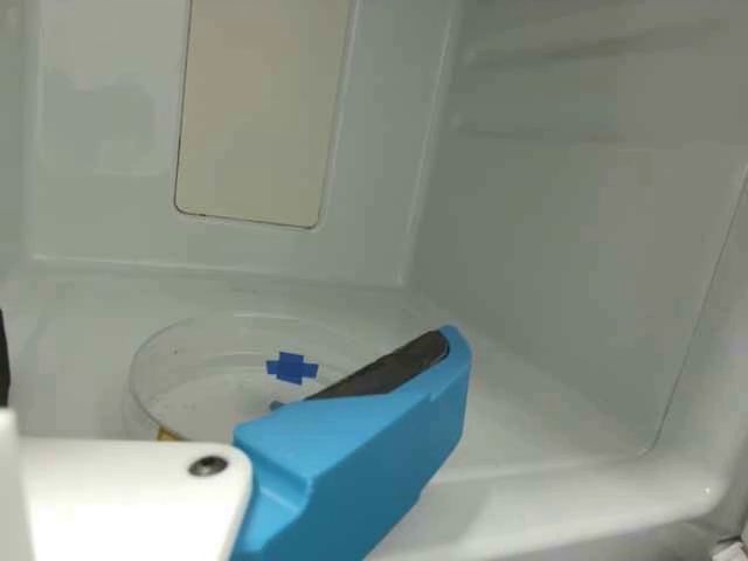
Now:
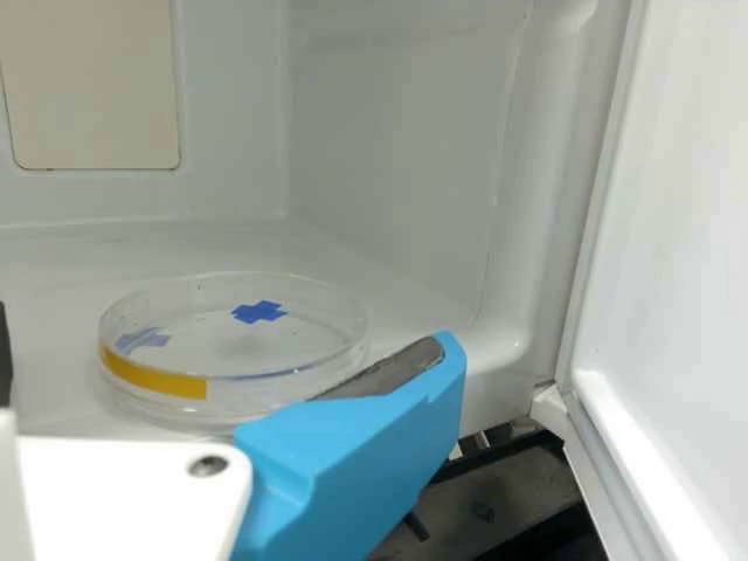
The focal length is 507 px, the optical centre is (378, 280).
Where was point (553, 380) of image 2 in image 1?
[738, 537]
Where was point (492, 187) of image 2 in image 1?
[688, 306]
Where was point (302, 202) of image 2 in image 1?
[425, 275]
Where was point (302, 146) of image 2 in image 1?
[435, 221]
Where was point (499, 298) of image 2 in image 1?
[684, 432]
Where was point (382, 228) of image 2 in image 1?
[524, 320]
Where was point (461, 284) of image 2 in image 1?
[627, 404]
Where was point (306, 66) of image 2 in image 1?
[455, 145]
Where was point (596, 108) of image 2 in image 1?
out of view
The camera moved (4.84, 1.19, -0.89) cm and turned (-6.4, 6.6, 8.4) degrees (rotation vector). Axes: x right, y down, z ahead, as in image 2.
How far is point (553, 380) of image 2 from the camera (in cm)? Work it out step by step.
Match in image 1: (738, 537)
Lens distortion: small
With the camera's turn undone = (738, 537) rotated by (6.4, -6.6, -8.4) degrees = (670, 410)
Disparity in x = 670 - 553 = 117 px
Pixels from centre = 670 - 378 = 292 px
Depth = (focal length · move right - pixels from centre · move ahead) / disparity = (507 · 4.84 - 292 · (-0.89)) / 117 = (2453.88 - (-259.88)) / 117 = 2713.76 / 117 = 23.2 cm
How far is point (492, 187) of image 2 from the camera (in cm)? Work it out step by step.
Match in image 1: (688, 306)
Lens distortion: small
With the camera's turn undone = (688, 306) rotated by (6.4, -6.6, -8.4) degrees = (611, 211)
Disparity in x = 611 - 492 = 119 px
Pixels from centre = 611 - 378 = 233 px
Depth = (focal length · move right - pixels from centre · move ahead) / disparity = (507 · 4.84 - 233 · (-0.89)) / 119 = (2453.88 - (-207.37)) / 119 = 2661.25 / 119 = 22.4 cm
